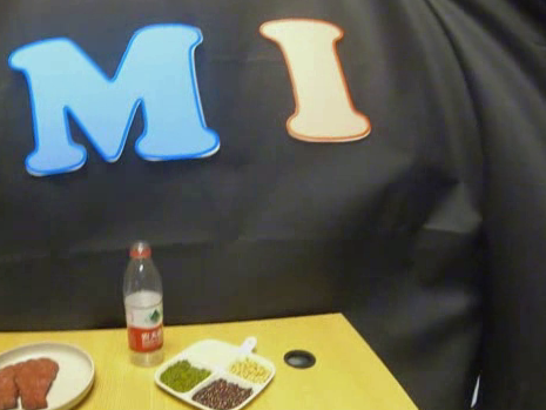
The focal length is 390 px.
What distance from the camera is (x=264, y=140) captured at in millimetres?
689

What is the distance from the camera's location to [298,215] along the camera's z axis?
0.715m

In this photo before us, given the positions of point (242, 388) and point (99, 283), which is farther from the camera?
point (99, 283)

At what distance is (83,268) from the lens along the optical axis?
61.3 cm

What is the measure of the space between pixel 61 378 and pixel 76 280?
223 millimetres

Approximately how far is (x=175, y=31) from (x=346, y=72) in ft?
1.092

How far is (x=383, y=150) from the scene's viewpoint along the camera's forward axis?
0.749 meters

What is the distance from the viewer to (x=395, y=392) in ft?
1.642

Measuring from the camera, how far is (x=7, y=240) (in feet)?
1.827

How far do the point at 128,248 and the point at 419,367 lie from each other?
0.720 metres

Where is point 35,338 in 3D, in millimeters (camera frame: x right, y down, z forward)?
(-436, 280, 559)

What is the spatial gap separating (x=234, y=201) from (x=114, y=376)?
39.9 centimetres

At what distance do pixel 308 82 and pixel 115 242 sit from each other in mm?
507

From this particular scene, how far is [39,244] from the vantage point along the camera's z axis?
0.580 m

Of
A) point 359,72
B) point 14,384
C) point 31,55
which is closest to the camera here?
point 14,384

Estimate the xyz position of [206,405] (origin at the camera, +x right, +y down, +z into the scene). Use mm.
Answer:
(-71, 299, 434)

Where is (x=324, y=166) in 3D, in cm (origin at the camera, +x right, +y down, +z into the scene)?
(10.2, -8.5, 72.0)

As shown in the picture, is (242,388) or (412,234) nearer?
(242,388)

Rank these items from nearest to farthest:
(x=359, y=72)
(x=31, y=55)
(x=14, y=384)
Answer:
1. (x=14, y=384)
2. (x=31, y=55)
3. (x=359, y=72)

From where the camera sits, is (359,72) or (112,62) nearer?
(112,62)

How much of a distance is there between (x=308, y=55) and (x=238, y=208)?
378mm

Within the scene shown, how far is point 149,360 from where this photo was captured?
53.3cm

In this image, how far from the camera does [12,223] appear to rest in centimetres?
55.9
